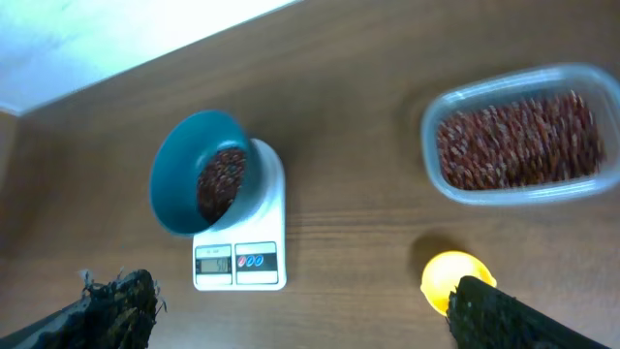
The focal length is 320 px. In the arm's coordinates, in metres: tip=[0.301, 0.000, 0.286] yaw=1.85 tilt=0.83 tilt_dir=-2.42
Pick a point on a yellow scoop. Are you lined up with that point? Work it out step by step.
Yellow scoop: at (452, 265)
Where the gripper would land if lowered straight down: (421, 277)
Gap right in the picture ≈ 0.035 m
Gap up in the picture ≈ 0.012 m
Picture right, in the arm's axes = (cos(yaw), sin(yaw)) = (cos(1.85), sin(1.85)) = (-0.276, 0.961)
Picture up, in the arm's axes = (-sin(yaw), cos(yaw)) = (-0.961, -0.276)
Move = gap right × picture right + gap up × picture up = 0.035 × (-0.276, 0.961) + 0.012 × (-0.961, -0.276) = (-0.021, 0.030) m
New position = tip + move = (0.301, 0.000) + (-0.021, 0.030) = (0.280, 0.030) m
Distance to move = √((-0.021)² + 0.030²) = 0.037 m
Lined up (within 0.02 m)? 0.037 ≥ 0.02, so no
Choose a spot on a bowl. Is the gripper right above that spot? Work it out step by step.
Bowl: at (547, 80)
Where the gripper would land if lowered straight down: (421, 277)
Gap right in the picture ≈ 0.137 m
Gap up in the picture ≈ 0.177 m
Picture right, in the arm's axes = (cos(yaw), sin(yaw)) = (cos(1.85), sin(1.85)) = (-0.276, 0.961)
Picture up, in the arm's axes = (-sin(yaw), cos(yaw)) = (-0.961, -0.276)
Move = gap right × picture right + gap up × picture up = 0.137 × (-0.276, 0.961) + 0.177 × (-0.961, -0.276) = (-0.208, 0.083) m
New position = tip + move = (0.301, 0.000) + (-0.208, 0.083) = (0.093, 0.083) m
Distance to move = √((-0.208)² + 0.083²) = 0.224 m
Lined up (within 0.02 m)? 0.224 ≥ 0.02, so no
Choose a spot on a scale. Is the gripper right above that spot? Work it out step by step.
Scale: at (237, 251)
Where the gripper would land if lowered straight down: (421, 277)
Gap right in the picture ≈ -0.242 m
Gap up in the picture ≈ 0.032 m
Picture right, in the arm's axes = (cos(yaw), sin(yaw)) = (cos(1.85), sin(1.85)) = (-0.276, 0.961)
Picture up, in the arm's axes = (-sin(yaw), cos(yaw)) = (-0.961, -0.276)
Move = gap right × picture right + gap up × picture up = -0.242 × (-0.276, 0.961) + 0.032 × (-0.961, -0.276) = (0.036, -0.241) m
New position = tip + move = (0.301, 0.000) + (0.036, -0.241) = (0.337, -0.241) m
Distance to move = √(0.036² + (-0.241)²) = 0.244 m
Lined up (within 0.02 m)? 0.244 ≥ 0.02, so no
